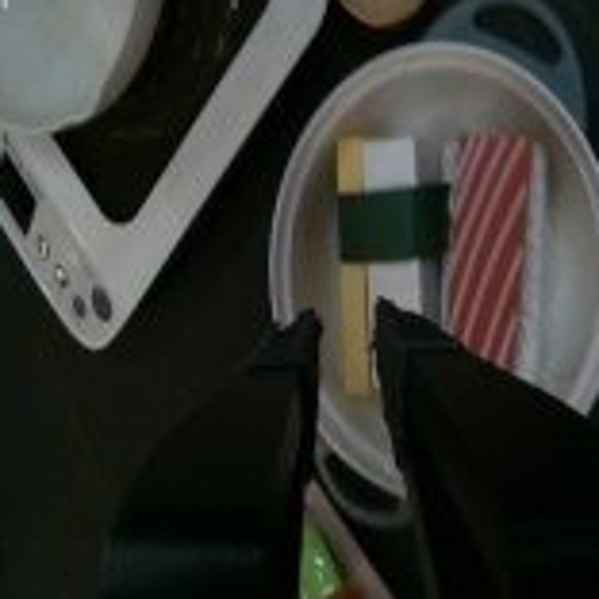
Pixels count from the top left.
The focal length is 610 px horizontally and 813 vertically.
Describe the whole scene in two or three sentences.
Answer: A black gripper reaches in from the bottom of a dim view, over a pale pot with blue-grey handles. Inside the pot are a yellow and white block with a green band and a red block with white stripes on a white base. At the upper left, a white container sits by a pale frame with round buttons, all on a dark surface.
Checking: how far is the red-striped sushi near <497, 220> from my camera right now?
Answer: Approximately 21.8 cm
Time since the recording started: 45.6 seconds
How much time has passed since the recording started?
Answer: 45.6 seconds
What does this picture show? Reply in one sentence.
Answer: A black two-fingered gripper is held over a pale round pot containing two pieces of what look like toy sushi.
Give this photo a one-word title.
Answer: Sushi
